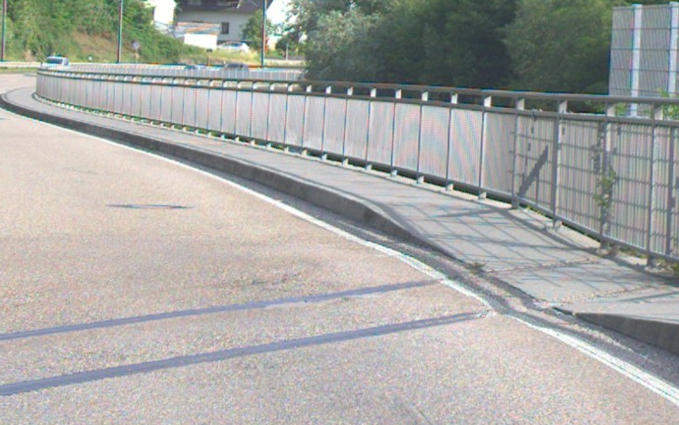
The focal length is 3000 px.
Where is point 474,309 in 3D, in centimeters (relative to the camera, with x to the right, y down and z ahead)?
(87, 62, 1945)

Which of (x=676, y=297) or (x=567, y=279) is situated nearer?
(x=676, y=297)

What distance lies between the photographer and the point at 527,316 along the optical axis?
1894 centimetres

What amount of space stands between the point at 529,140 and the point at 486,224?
4399 mm

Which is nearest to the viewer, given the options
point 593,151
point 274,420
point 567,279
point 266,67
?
point 274,420

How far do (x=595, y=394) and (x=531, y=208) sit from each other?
1523 centimetres

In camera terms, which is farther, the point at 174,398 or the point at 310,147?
the point at 310,147

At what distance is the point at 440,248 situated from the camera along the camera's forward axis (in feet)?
81.0

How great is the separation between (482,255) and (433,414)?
10648mm

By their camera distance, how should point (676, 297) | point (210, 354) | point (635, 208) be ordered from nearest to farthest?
point (210, 354), point (676, 297), point (635, 208)

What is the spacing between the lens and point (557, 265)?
76.3 ft

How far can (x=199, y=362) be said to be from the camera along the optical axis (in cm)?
1586

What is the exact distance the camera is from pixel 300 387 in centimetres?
1444

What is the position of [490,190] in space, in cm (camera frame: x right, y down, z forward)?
(163, -23, 3238)

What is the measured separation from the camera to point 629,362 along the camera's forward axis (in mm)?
15852

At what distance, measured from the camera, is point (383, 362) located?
15.7m

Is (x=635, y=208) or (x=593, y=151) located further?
(x=593, y=151)

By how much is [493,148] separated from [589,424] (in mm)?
20615

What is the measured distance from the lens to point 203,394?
46.4 ft

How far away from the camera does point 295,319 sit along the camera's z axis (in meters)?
18.2

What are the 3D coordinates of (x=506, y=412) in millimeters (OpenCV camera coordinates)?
(753, 896, 13629)

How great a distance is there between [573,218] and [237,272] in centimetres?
729

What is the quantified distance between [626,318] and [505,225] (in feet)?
31.3
